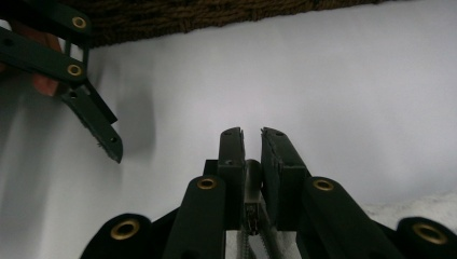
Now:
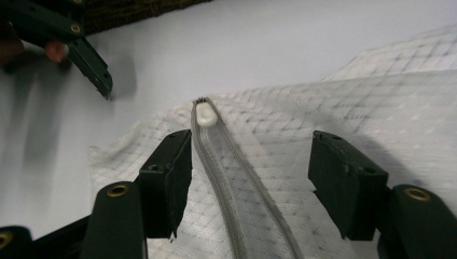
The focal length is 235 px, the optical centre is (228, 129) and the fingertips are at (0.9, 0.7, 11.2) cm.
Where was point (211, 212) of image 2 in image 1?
out of view
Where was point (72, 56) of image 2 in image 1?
[68, 106]
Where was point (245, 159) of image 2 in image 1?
out of view
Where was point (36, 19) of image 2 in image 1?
[15, 58]
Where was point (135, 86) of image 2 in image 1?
[153, 140]
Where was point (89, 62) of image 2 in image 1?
[92, 121]
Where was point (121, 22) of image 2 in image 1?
[139, 36]
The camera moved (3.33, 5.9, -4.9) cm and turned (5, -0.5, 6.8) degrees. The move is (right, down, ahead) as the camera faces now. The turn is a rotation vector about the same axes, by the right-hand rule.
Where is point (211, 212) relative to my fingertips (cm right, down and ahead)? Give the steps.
Match in image 1: out of view, so can't triangulate
Depth by eye: about 11.2 cm
Right of the camera = (x - centre x) * depth / focal length = (211 - 228) * 11.2 / 235 = -0.8 cm
Down from the camera = (y - centre y) * depth / focal length = (212 - 129) * 11.2 / 235 = 4.0 cm
Offset = (right, down, depth) - fingertips = (-0.8, 4.0, 11.2) - (0.9, 0.7, 11.2) = (-1.7, 3.3, 0.0) cm
Between the fingers? no
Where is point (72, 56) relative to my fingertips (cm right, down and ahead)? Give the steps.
Match in image 1: (68, 106)
Lens distortion: small
Without the rotation = (68, 106) rotated by (-5, 0.5, -6.8) degrees = (71, 145)
Shift in y = 145 - 56 = 89 px
Pixels from centre = 145 - 129 = 16 px
Depth = (focal length * move down - pixels from centre * move ahead) / shift = (235 * 5.9 - 16 * (-4.9)) / 89 = (1386.5 - (-78.4)) / 89 = 1464.9 / 89 = 16.5 cm
Right of the camera = (x - centre x) * depth / focal length = (72 - 228) * 16.5 / 235 = -11.0 cm
Down from the camera = (y - centre y) * depth / focal length = (56 - 129) * 16.5 / 235 = -5.1 cm
Offset = (right, down, depth) - fingertips = (-11.0, -5.1, 16.5) - (0.9, 0.7, 11.2) = (-11.9, -5.8, 5.3) cm
Between the fingers? no
